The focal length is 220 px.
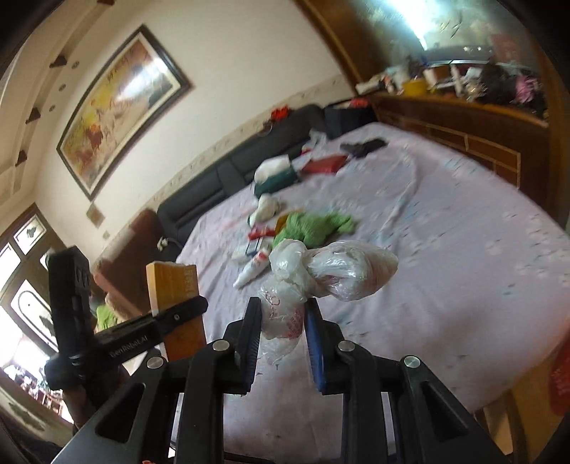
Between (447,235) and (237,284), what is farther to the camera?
(237,284)

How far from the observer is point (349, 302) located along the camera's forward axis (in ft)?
0.890

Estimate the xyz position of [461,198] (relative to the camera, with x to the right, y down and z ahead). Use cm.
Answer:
(30.1, -8.1, 26.6)

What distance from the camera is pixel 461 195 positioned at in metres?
0.271

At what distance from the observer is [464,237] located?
0.224 metres

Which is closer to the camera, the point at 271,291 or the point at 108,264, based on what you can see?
the point at 271,291

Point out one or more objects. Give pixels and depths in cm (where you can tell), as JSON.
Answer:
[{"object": "orange carton", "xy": [175, 289], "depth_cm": 18.9}, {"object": "knotted clear plastic bag", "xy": [321, 275]}]

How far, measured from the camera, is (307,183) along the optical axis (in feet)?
1.930

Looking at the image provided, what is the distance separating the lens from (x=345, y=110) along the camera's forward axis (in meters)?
1.126

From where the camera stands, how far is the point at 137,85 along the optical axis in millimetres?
1274

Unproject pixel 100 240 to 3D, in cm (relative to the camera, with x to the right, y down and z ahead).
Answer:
(-258.7, -9.5, 235.4)

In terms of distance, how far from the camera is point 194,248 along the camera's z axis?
72.6 centimetres

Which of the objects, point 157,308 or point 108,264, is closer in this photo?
point 157,308

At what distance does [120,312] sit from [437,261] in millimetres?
2140

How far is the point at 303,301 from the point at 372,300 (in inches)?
7.21

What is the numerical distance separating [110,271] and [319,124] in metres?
2.000

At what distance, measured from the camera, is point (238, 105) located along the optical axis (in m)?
1.537

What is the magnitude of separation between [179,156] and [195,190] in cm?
42.2
